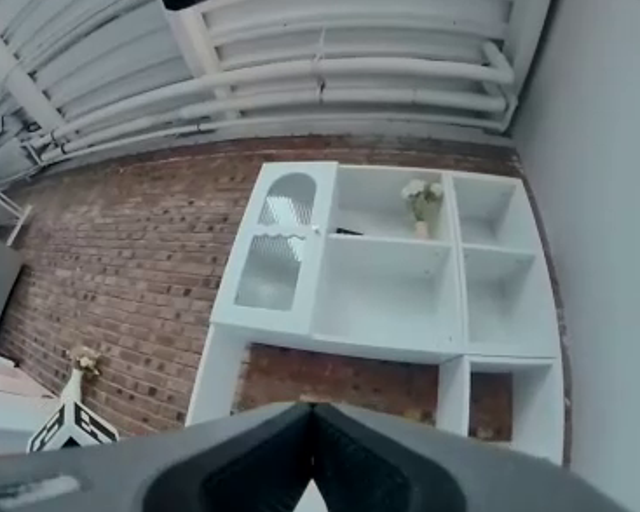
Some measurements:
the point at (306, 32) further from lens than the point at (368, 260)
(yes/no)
Yes.
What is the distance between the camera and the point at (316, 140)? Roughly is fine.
Around 170 cm.
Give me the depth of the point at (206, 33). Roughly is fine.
Around 145 cm.
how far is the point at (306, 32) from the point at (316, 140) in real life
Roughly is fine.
Around 75 cm.
